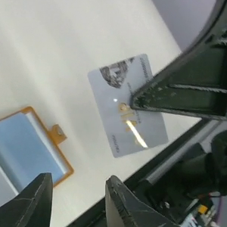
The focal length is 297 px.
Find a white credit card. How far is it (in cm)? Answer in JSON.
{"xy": [120, 118], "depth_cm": 26.8}
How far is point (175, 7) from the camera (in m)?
0.70
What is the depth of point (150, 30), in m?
0.63
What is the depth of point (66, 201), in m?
0.37
